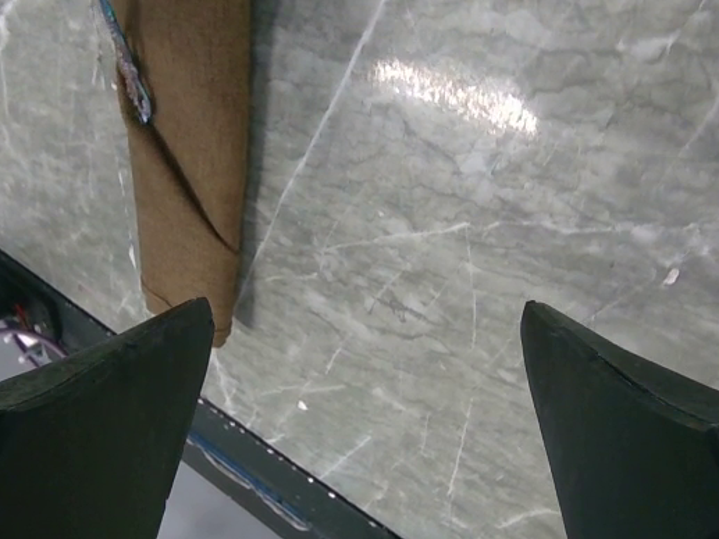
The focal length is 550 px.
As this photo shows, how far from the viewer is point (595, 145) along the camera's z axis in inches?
7.57

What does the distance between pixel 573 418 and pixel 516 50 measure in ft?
0.46

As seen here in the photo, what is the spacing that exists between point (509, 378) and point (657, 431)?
0.20 metres

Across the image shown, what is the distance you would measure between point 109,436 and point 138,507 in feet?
0.07

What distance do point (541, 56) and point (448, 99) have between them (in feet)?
0.14

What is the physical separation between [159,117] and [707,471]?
0.29 m

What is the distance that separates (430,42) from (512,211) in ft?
0.25

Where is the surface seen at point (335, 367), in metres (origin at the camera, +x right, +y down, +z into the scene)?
(-0.015, 0.061, 0.347)

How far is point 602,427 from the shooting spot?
0.10 m

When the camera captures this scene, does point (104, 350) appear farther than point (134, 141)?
No

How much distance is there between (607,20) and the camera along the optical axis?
6.76 inches

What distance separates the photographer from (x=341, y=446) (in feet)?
1.27

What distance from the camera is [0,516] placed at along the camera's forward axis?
73mm

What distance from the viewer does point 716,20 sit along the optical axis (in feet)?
0.51

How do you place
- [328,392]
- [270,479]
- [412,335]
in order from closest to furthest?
[412,335], [328,392], [270,479]

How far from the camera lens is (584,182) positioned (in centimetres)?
20.1

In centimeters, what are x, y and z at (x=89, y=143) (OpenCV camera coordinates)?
(-19.2, -9.0, 39.3)

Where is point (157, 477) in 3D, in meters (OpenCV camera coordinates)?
(-0.043, 0.044, 0.120)

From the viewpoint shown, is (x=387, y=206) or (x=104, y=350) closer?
(x=104, y=350)

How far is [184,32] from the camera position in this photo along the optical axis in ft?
0.80

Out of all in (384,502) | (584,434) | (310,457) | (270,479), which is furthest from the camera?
(270,479)

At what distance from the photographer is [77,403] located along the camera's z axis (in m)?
0.09

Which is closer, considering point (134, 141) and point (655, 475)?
point (655, 475)
